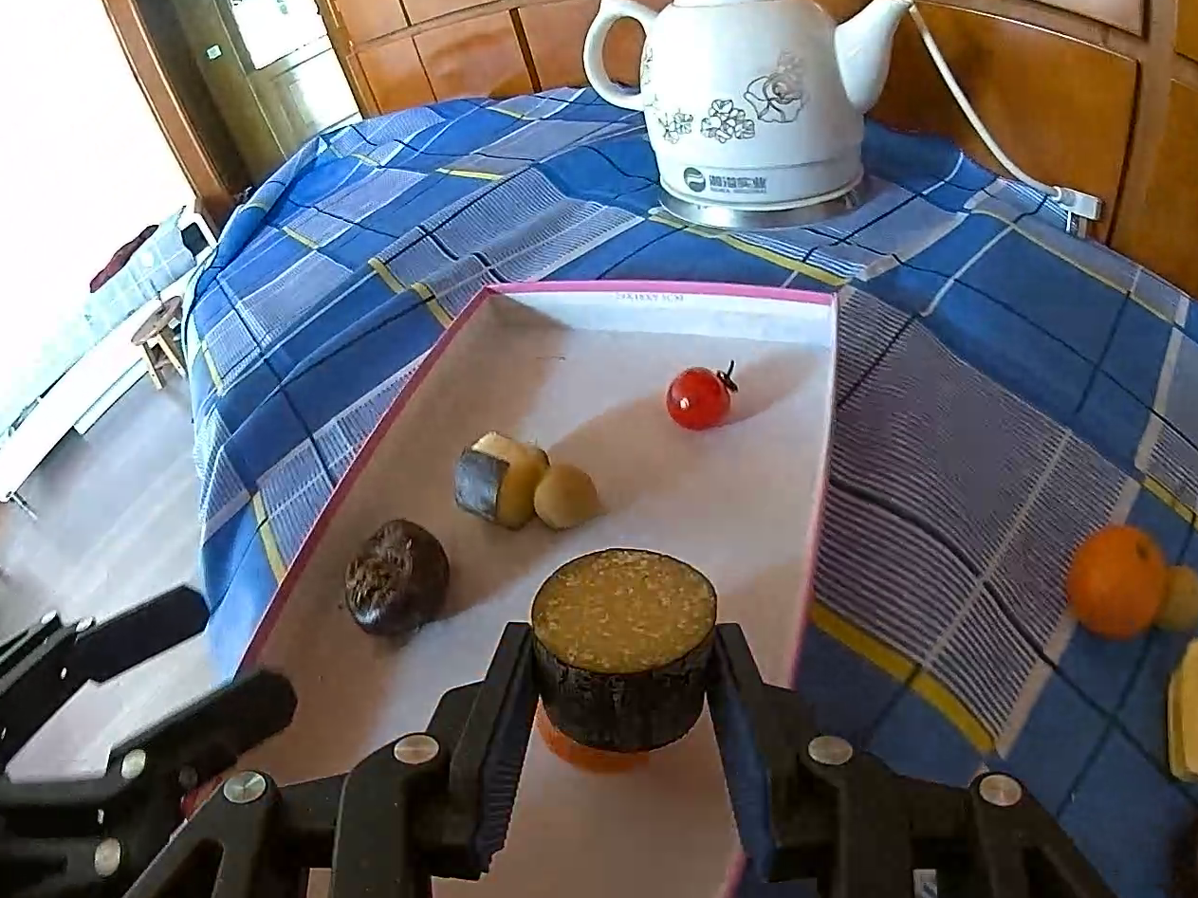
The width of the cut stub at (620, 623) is 3.2 cm.
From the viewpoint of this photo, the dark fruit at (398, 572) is 19.8 cm away.
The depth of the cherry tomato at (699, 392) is 22.8 cm.
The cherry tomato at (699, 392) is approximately 2.7 cm in width.
